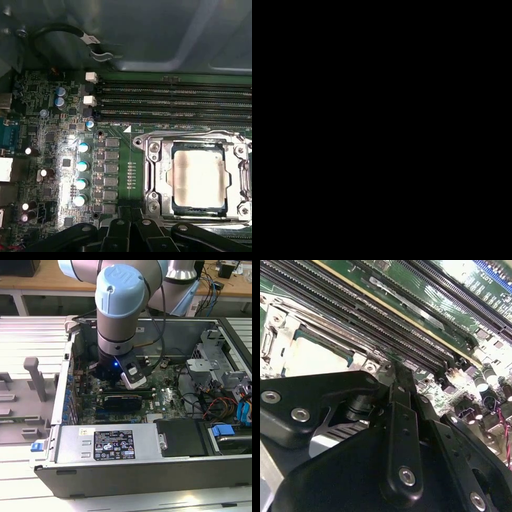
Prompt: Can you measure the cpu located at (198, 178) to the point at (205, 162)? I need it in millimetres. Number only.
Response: 14

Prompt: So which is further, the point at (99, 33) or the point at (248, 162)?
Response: point at (248, 162)

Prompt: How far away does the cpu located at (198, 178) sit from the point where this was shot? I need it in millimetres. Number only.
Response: 165

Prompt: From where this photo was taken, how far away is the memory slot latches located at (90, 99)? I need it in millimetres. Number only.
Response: 164

